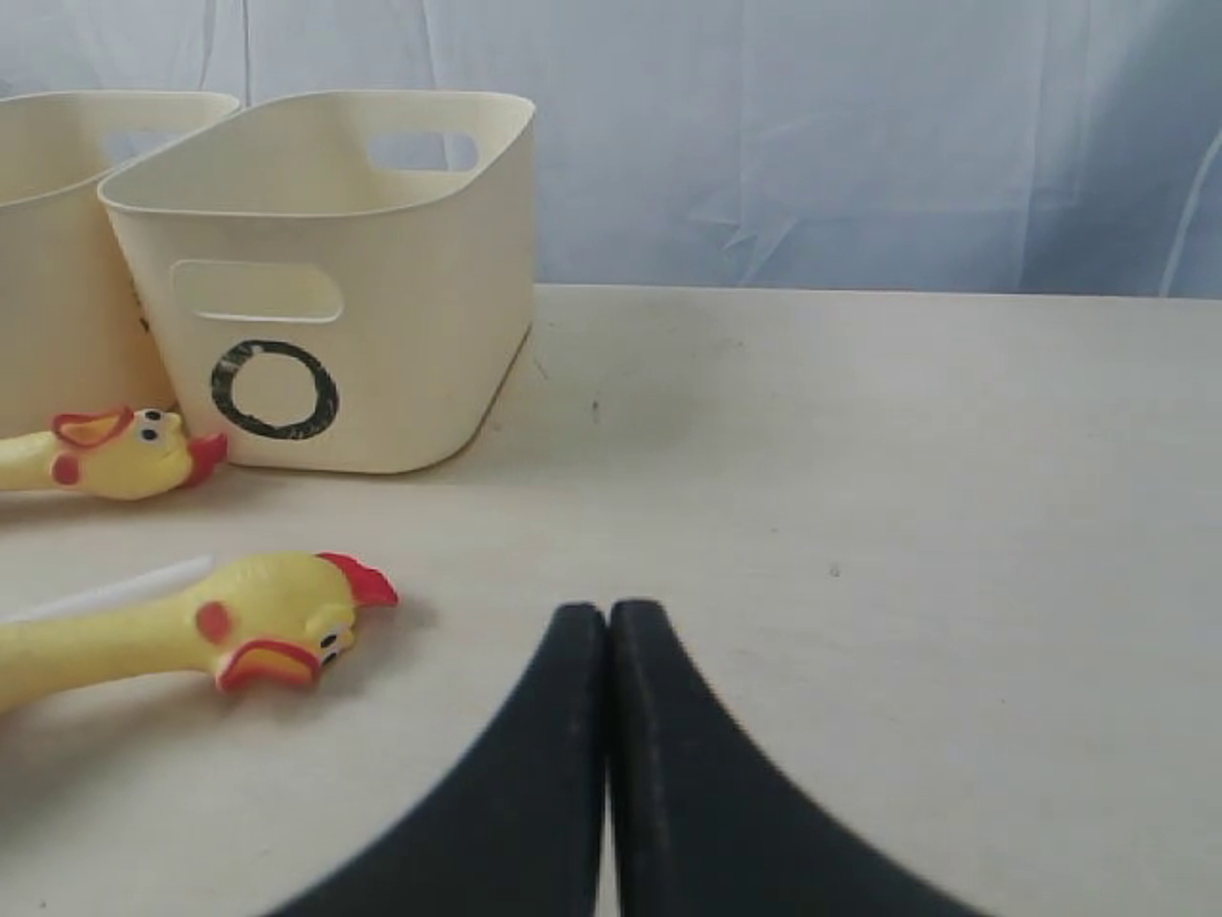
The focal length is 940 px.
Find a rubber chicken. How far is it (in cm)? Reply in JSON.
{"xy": [125, 453], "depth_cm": 44.8}
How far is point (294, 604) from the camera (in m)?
0.355
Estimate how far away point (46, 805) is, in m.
0.325
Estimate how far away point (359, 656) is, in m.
0.381
